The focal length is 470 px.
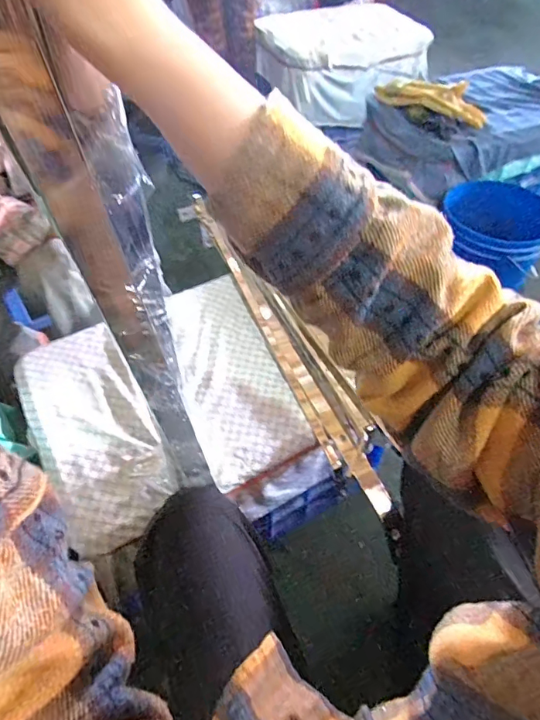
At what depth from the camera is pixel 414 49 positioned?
176.6 centimetres

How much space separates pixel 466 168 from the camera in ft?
4.29

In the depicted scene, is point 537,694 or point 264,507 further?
point 264,507

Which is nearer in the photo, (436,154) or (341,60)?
(436,154)

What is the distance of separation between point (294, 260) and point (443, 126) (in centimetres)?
130.1

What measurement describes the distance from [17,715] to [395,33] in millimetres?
2180

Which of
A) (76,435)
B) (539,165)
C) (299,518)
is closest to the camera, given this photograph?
(76,435)

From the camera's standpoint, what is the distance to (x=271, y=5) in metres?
2.04

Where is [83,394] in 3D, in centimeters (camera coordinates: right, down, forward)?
(-30.5, 5.6, 77.9)

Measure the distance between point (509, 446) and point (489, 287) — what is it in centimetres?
8.4

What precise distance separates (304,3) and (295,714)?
8.613 feet

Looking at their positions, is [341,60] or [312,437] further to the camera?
[341,60]

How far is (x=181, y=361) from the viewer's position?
829 millimetres

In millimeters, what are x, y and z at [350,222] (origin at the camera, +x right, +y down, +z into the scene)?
(38, -64, 223)

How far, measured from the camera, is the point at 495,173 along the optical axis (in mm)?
1355

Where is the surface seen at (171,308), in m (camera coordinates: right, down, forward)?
(-0.189, -0.098, 0.908)

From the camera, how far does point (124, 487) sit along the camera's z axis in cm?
68.9

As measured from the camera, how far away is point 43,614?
0.18 meters

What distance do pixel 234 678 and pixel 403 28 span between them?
2.12 m

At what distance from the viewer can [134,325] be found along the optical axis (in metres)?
0.35

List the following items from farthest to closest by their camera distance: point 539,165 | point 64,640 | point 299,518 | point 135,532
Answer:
point 539,165 → point 299,518 → point 135,532 → point 64,640

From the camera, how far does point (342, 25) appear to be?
179.4 centimetres

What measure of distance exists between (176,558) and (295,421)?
0.28m
